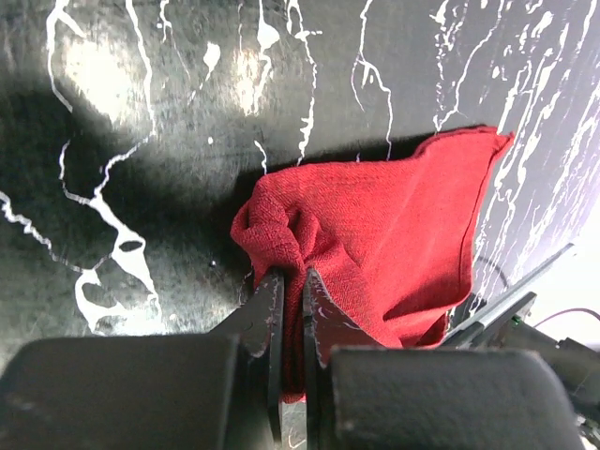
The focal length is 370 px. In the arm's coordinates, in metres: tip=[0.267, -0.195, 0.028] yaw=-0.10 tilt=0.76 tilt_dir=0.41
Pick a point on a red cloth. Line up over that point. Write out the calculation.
Red cloth: at (384, 230)
Spot straight below the gripper: (268, 254)
Offset right in the image ≈ 0.073 m
Offset up in the image ≈ -0.010 m, ignoring height (the point only appears above the landing spot because of the viewpoint)
Image right, in the arm's axes = (cos(yaw), sin(yaw)) = (cos(-0.10), sin(-0.10)) = (0.995, -0.100)
Image up, in the arm's axes = (-sin(yaw), cos(yaw)) = (0.100, 0.995)
Move = offset right × image right + offset up × image up = 0.073 × (0.995, -0.100) + (-0.010) × (0.100, 0.995) = (0.072, -0.017) m
New position = tip + move = (0.267, -0.195) + (0.072, -0.017) = (0.339, -0.212) m
Length of the move = √(0.072² + (-0.017)²) = 0.074 m
Lined up before the move (within 0.02 m)? 0.074 ≥ 0.02, so no
